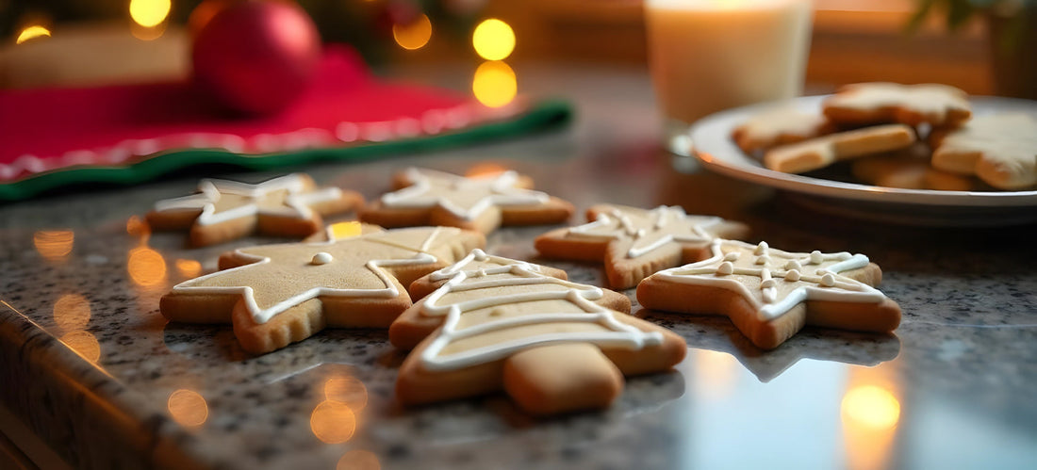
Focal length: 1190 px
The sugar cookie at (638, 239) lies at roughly 39.4cm from the camera.
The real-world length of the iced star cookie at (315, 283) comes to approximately 9.5cm.
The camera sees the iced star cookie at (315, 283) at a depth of 34.6cm.
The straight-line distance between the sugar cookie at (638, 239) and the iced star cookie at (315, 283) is 11.1cm.
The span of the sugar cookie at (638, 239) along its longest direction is 7.1cm.
